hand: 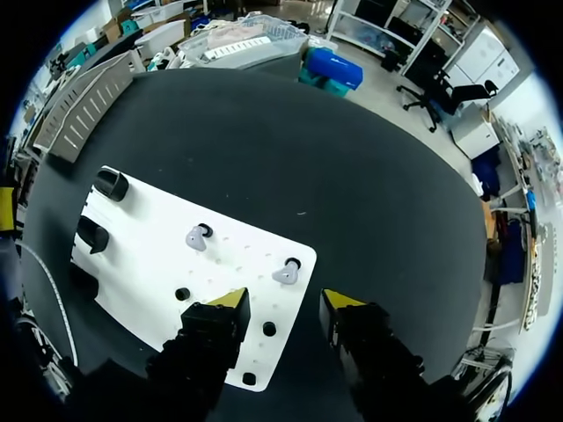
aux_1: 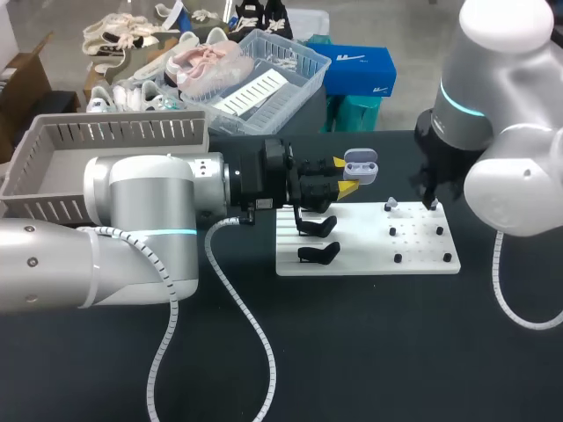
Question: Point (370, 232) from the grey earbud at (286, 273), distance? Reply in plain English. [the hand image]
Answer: A string stretched from point (370, 232) to the grey earbud at (286, 273) would measure 0.11 metres.

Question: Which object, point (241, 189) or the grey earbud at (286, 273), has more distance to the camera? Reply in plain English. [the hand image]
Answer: Given point (241, 189) and the grey earbud at (286, 273), the farther one from the lens is point (241, 189).

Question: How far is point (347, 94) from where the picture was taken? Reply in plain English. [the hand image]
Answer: In camera coordinates, point (347, 94) has a depth of 1.30 metres.

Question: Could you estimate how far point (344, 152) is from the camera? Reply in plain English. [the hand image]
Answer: The range from the camera to point (344, 152) is 0.20 metres.

